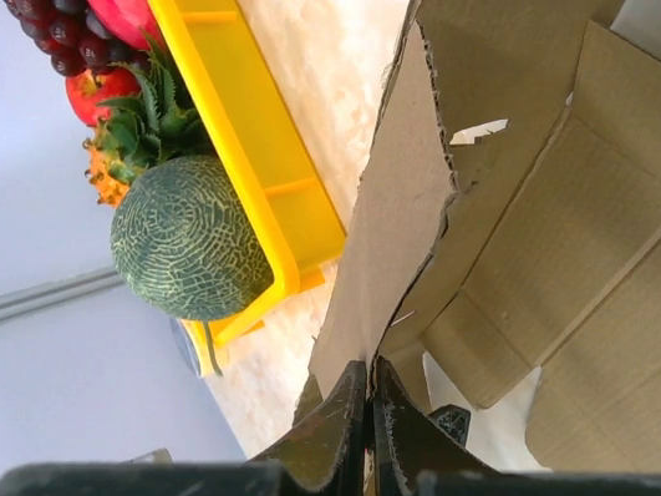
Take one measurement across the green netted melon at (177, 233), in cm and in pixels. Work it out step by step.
Physical span ≈ 10.9 cm
Opposite edges: (148, 171), (216, 318)
Apparent span = √((216 − 148)² + (318 − 171)²) = 162 px
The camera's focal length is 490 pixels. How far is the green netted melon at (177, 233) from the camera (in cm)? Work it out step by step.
Distance from the camera = focal length × physical span ÷ apparent span = 490 × 10.9 ÷ 162 = 33.0 cm
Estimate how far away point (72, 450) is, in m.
0.73
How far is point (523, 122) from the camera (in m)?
0.18
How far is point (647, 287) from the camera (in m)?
0.18
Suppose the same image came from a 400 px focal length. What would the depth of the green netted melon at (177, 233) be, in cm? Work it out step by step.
Distance from the camera = focal length × physical span ÷ apparent span = 400 × 10.9 ÷ 162 = 26.9 cm
